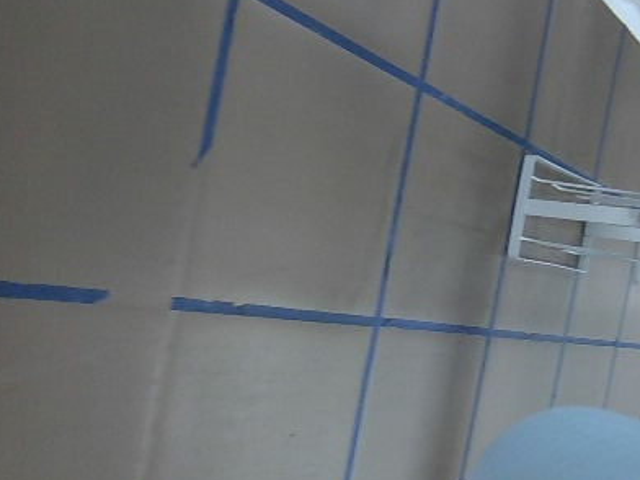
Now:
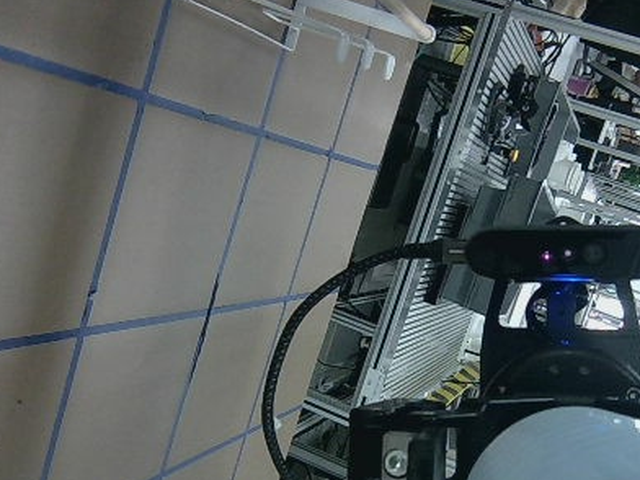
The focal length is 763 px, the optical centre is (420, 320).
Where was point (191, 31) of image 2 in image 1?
[517, 277]
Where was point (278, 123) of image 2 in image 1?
[577, 328]
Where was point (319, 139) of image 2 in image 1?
[607, 334]
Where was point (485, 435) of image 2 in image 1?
moved
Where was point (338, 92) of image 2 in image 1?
[619, 292]
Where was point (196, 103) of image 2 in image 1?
[521, 328]
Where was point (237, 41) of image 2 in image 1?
[546, 275]
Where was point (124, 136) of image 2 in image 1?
[479, 363]
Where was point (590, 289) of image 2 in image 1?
moved
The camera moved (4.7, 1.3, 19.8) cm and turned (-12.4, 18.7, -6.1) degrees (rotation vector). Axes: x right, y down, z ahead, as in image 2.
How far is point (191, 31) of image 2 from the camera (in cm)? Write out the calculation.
Same point in image 1: (517, 277)
Lens distortion: small
Without the rotation = (517, 277) rotated by (12.4, -18.7, 6.1) degrees = (277, 101)
Disparity in x = 277 - 191 = 86 px
Pixels from centre = 277 - 420 = -143 px
Depth = (focal length * move right - pixels from centre * move ahead) / disparity = (763 * 4.7 - (-143) * 19.8) / 86 = (3586.1 - (-2831.4)) / 86 = 6417.5 / 86 = 74.6 cm
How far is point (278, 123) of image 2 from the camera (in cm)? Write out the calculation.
Same point in image 1: (577, 328)
Lens distortion: small
Without the rotation = (577, 328) rotated by (12.4, -18.7, 6.1) degrees = (333, 164)
Disparity in x = 333 - 278 = 55 px
Pixels from centre = 333 - 420 = -87 px
Depth = (focal length * move right - pixels from centre * move ahead) / disparity = (763 * 4.7 - (-87) * 19.8) / 55 = (3586.1 - (-1722.6)) / 55 = 5308.7 / 55 = 96.5 cm
